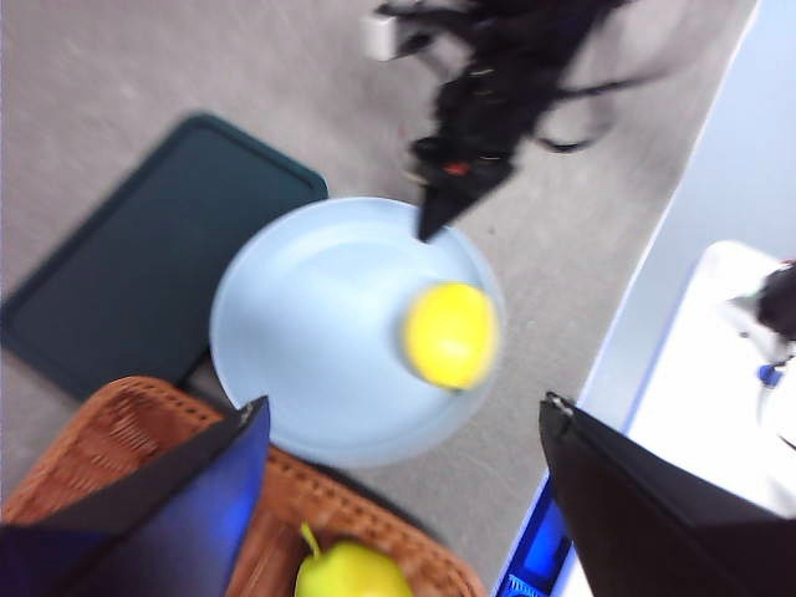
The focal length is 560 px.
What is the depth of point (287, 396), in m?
0.439
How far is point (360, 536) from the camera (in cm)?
36.4
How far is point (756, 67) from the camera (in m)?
0.599
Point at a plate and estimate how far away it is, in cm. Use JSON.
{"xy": [311, 336], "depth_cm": 46.6}
